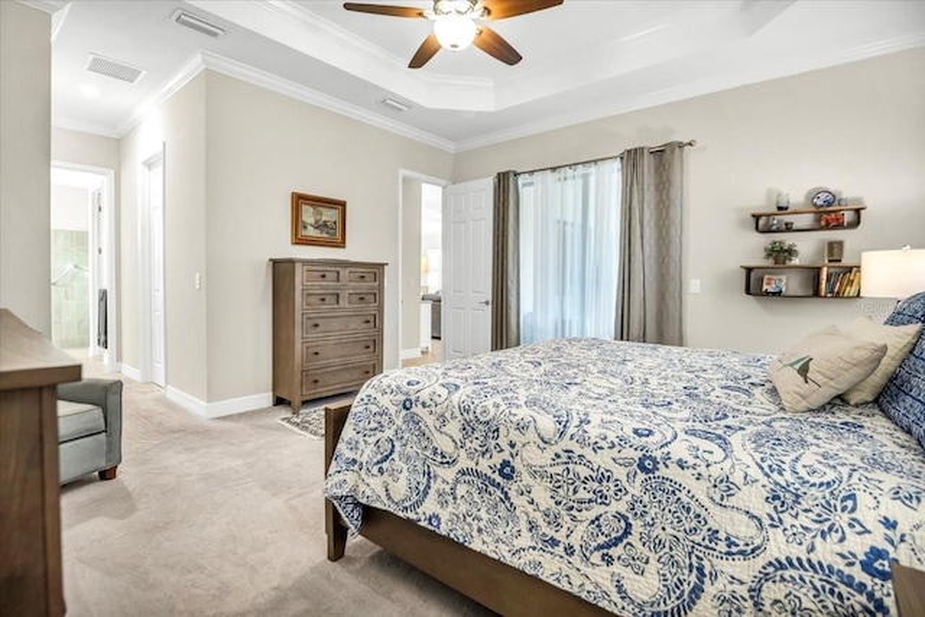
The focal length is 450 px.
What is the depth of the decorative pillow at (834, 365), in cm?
134.8
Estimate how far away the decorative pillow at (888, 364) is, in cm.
140.6
